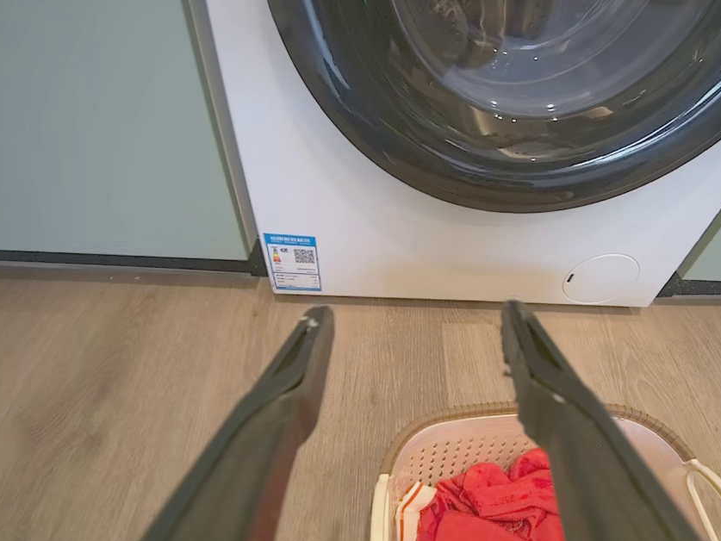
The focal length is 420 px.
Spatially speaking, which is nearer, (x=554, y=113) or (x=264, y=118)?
(x=554, y=113)

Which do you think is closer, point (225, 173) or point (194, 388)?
point (225, 173)

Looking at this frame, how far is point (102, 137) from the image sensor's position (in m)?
0.497

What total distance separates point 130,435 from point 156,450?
0.041 metres

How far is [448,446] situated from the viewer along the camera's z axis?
0.418 m

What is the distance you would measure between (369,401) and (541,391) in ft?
1.684

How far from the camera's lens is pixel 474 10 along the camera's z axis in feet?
1.222

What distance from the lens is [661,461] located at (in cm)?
35.7

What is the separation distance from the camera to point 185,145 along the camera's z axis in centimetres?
49.5

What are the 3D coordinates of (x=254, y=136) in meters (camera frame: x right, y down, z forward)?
(-0.110, -0.142, 0.465)

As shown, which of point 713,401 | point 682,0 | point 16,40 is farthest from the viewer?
point 713,401

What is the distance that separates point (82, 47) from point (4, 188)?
248 mm

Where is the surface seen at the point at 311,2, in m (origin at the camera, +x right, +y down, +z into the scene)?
(-0.039, -0.216, 0.342)

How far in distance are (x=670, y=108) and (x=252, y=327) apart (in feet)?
1.959

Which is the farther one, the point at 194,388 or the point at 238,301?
the point at 238,301

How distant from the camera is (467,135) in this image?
1.388 feet

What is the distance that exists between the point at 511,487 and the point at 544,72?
0.418m

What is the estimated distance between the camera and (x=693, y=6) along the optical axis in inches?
12.67

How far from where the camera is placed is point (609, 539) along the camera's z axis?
53mm

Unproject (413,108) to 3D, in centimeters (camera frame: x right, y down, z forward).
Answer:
(5.2, -16.0, 41.2)

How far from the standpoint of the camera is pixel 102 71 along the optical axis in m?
0.440

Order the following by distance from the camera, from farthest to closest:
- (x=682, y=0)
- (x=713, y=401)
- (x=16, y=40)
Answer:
(x=713, y=401)
(x=16, y=40)
(x=682, y=0)

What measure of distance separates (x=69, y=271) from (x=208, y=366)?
32.4cm
